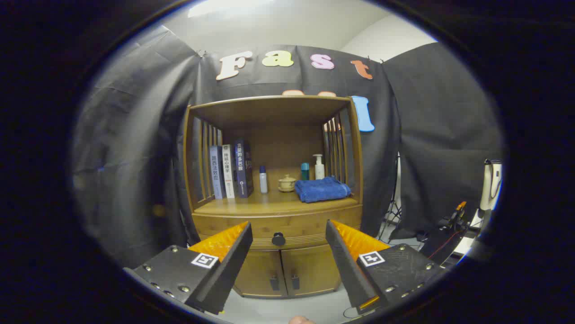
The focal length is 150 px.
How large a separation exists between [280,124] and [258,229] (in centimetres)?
55.9

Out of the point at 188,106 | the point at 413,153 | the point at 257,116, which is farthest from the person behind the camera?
the point at 413,153

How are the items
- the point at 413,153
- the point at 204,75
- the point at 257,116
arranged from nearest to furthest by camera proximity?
the point at 257,116 → the point at 204,75 → the point at 413,153

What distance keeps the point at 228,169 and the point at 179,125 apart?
22.94 inches

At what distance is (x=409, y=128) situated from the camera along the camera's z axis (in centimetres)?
83.3

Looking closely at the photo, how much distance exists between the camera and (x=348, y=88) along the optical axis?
2.829ft

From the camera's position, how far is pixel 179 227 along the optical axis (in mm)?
664

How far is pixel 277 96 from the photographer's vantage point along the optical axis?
1.339ft

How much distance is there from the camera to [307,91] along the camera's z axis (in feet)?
2.70

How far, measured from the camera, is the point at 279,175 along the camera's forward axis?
755 mm

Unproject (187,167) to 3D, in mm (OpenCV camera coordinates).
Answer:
(-322, -1, 377)

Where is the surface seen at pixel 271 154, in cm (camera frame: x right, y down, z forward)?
(-9.9, -8.1, 75.0)

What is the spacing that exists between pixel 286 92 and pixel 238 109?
0.48 meters

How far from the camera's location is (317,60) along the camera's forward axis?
812 mm

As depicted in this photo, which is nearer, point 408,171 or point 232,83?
point 232,83

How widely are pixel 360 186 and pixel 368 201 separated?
667 mm

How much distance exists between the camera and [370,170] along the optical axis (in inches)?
35.87

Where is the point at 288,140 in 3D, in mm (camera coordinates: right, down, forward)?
(-11, -164, 759)

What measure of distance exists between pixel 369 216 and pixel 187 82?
174.7 cm

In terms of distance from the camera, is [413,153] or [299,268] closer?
[299,268]

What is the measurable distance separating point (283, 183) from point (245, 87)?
2.362 feet

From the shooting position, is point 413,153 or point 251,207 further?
point 413,153

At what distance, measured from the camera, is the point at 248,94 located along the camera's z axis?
0.78 metres
